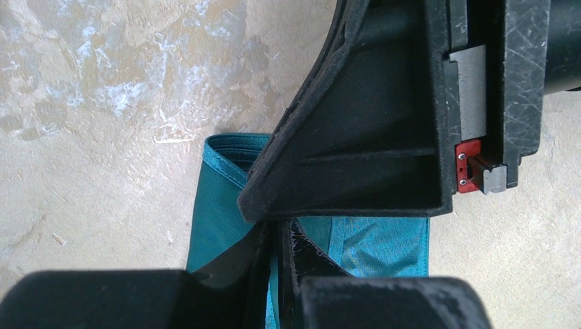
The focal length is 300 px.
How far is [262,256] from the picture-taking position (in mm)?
101

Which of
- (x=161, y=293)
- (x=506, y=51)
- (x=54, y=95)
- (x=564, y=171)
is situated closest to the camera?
(x=161, y=293)

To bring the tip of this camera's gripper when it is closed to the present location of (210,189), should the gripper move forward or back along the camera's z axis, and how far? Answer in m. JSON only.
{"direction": "forward", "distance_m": 0.034}

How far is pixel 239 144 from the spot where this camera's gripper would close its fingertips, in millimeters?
55

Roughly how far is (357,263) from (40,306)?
180 mm

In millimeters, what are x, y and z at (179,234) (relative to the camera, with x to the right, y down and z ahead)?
(-76, 44, 193)

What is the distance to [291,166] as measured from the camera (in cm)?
10.9

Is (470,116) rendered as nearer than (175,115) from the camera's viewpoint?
Yes

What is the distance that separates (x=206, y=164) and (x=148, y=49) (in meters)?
0.074

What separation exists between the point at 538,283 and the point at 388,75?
0.732 ft

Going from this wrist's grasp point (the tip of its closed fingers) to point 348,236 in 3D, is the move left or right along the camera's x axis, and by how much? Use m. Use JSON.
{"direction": "right", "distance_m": 0.042}

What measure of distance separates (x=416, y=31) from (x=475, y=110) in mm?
29

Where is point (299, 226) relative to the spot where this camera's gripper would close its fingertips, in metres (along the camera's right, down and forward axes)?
(0.010, 0.000, -0.023)

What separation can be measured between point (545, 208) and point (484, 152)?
0.520 ft

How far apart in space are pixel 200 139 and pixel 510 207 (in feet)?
0.690

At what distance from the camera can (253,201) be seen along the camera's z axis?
118 millimetres

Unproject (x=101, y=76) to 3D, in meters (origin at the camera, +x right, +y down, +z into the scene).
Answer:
(-0.113, -0.053, 0.170)

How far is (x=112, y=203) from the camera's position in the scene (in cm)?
18.6

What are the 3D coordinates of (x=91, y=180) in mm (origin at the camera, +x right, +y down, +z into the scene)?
(-128, 8, 183)

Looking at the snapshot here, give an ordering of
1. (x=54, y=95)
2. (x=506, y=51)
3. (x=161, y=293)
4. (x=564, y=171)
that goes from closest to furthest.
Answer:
(x=161, y=293) → (x=506, y=51) → (x=54, y=95) → (x=564, y=171)

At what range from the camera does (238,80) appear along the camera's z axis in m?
0.174

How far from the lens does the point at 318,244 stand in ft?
0.610

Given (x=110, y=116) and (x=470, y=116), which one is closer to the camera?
(x=470, y=116)

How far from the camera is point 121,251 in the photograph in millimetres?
194

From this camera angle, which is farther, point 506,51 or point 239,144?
point 239,144

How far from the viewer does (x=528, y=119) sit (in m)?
0.081

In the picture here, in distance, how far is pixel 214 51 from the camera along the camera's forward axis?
0.170 m
